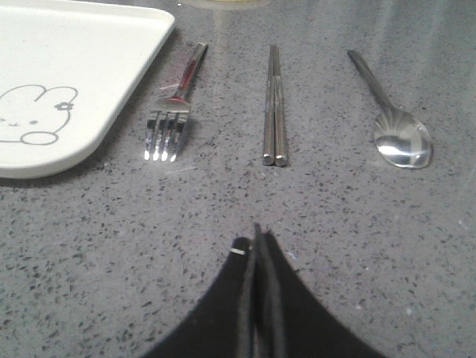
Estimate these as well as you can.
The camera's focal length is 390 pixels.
Q1. How far should the end effector advance along its axis to be level with the tray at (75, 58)?
A1. It's 22.8 cm.

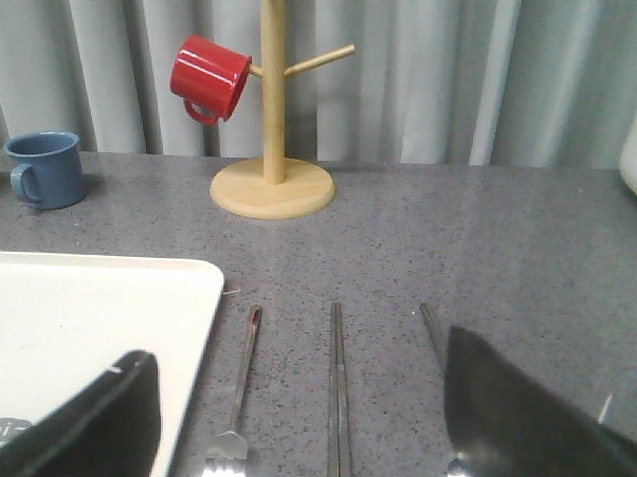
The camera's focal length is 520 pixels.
Q2. How far should the end effector advance along its axis to be level with the fork at (224, 475)?
A2. It's 14.1 cm.

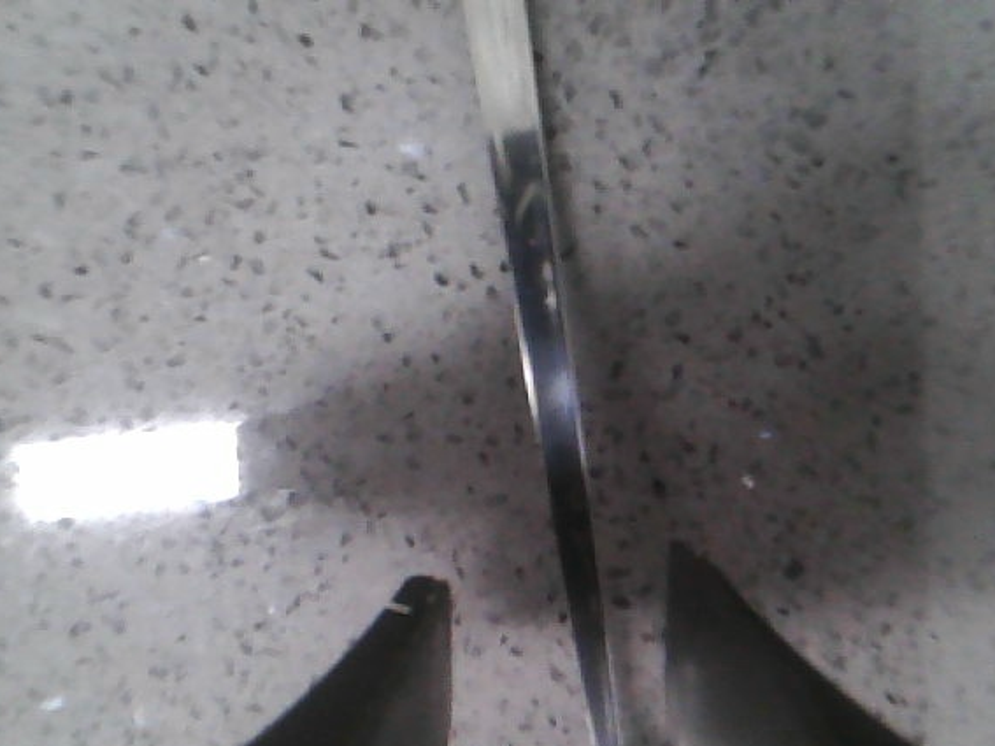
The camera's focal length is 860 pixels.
Q3. How far should the end effector advance along its axis to be level with the spoon?
A3. It's 3.6 cm.

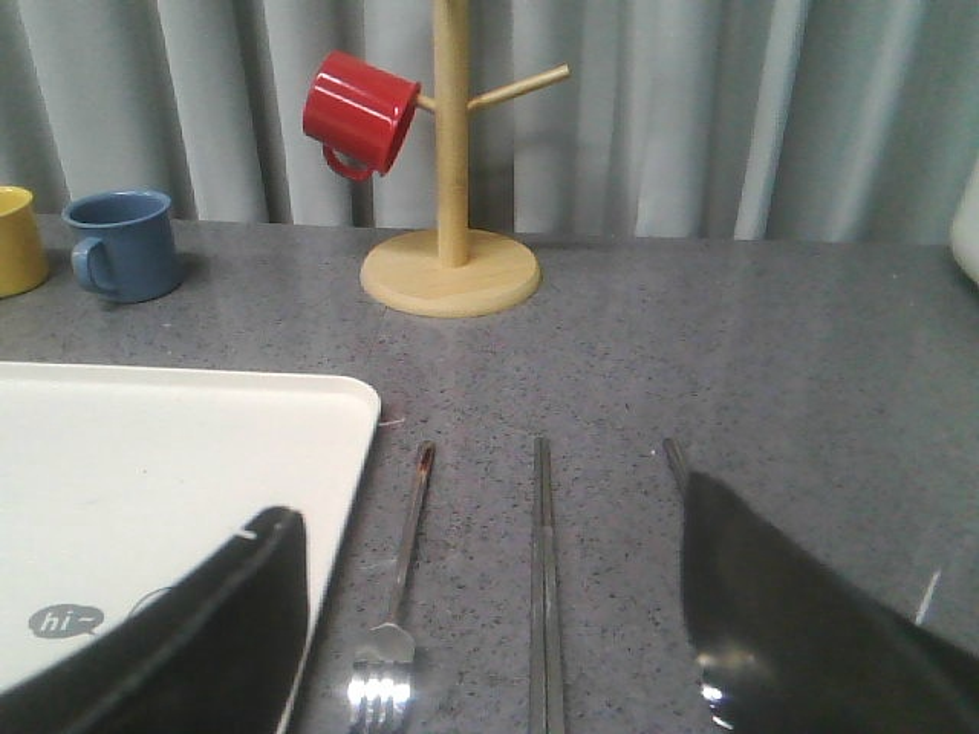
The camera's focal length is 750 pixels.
Q4. How far should the end effector advance along its axis to be level with the fork at (378, 691)?
A4. It's 13.9 cm.

